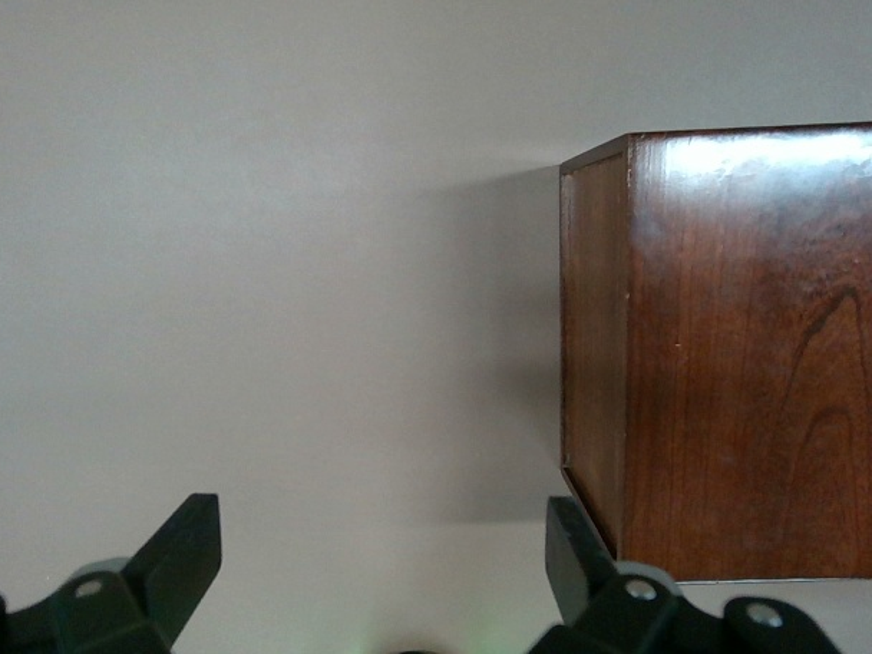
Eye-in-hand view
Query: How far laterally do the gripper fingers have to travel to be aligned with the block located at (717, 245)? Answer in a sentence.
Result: The lateral move that lines the hand up with the block located at (717, 245) is 22.2 cm right.
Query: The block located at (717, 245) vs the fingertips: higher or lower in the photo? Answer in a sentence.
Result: The block located at (717, 245) is higher in the photo.
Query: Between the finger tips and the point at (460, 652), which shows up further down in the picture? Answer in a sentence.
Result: The point at (460, 652) is further down in the picture.
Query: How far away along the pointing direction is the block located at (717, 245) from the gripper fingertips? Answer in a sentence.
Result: For the fingertips to be even with the block located at (717, 245), the arm must advance 23.5 cm.
